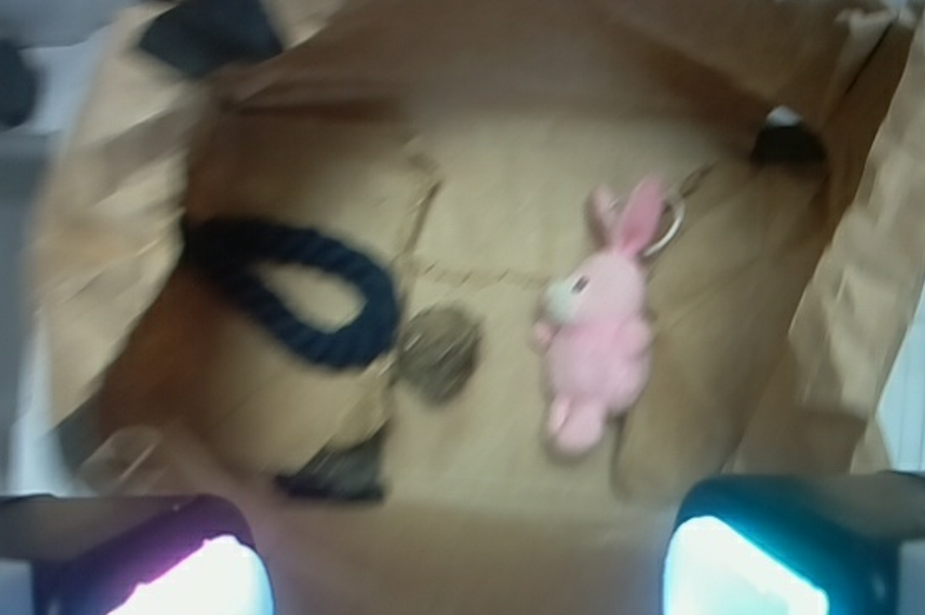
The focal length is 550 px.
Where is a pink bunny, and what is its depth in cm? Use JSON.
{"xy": [596, 330], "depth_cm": 21.2}
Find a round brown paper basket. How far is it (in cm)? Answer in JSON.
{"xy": [872, 263], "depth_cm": 13.6}
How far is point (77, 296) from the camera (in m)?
0.13
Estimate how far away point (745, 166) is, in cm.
23.4
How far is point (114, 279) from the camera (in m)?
0.14
